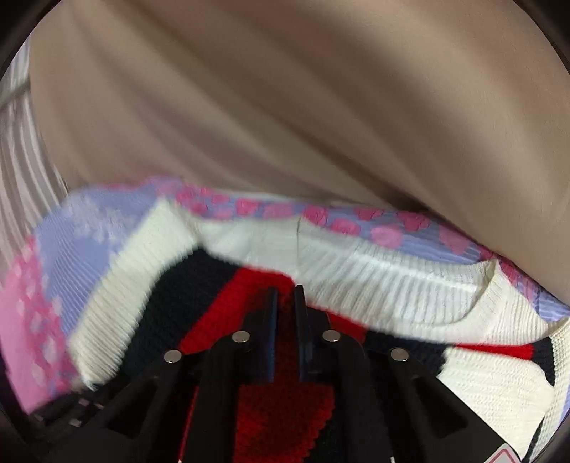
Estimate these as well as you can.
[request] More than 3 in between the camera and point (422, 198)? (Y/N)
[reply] Y.
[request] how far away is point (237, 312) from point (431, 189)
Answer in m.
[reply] 0.156 m.
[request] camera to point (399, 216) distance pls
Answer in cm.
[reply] 17.6 cm.
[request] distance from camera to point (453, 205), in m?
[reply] 0.130 m.
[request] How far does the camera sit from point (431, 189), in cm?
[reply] 13.4 cm.
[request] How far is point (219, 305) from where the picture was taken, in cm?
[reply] 12.6 cm.
